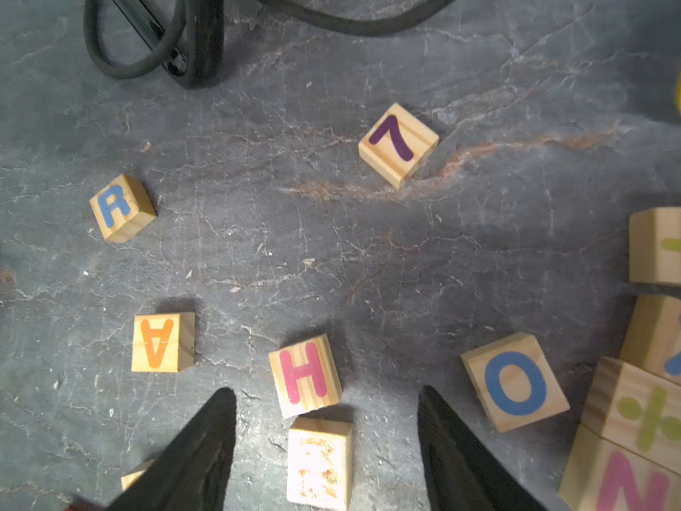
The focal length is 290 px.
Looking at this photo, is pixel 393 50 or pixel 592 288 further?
pixel 393 50

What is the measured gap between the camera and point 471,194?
15.5 cm

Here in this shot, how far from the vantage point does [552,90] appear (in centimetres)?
15.5

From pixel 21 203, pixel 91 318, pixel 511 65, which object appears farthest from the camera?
pixel 21 203

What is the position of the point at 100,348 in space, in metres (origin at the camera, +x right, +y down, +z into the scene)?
(-0.157, 0.056, 0.179)

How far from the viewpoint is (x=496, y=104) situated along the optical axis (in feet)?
0.522

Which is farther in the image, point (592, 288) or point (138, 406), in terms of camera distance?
point (138, 406)

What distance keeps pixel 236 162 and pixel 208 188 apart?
0.080 feet

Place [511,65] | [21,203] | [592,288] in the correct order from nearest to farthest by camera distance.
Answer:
[592,288]
[511,65]
[21,203]

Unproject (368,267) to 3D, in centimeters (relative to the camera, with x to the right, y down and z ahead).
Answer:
(1.5, 0.6, 15.9)

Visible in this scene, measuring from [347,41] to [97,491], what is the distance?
0.982 feet

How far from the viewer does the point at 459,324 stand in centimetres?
14.8

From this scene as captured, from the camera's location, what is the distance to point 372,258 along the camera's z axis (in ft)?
0.522

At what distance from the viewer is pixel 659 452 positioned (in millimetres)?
118

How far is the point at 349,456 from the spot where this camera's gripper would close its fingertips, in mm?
62

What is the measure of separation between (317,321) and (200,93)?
16.6 cm

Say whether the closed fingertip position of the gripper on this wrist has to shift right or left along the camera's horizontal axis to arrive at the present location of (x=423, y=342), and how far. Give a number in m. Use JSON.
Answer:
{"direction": "right", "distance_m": 0.046}

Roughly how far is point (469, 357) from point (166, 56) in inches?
9.27

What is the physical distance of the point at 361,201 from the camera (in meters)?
0.164

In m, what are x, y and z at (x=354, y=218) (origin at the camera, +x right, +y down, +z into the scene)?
(0.008, -0.020, 0.164)

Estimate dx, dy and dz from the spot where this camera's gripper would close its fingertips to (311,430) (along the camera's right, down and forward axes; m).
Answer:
(-0.010, 0.031, 0.043)

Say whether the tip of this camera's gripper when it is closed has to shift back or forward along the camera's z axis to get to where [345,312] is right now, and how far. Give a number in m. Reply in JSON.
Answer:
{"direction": "forward", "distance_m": 0.061}

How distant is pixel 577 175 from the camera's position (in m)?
0.148

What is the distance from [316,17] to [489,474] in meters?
0.220

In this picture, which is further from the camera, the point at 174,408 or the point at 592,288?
the point at 174,408

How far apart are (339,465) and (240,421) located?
60mm

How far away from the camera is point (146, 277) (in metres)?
0.181
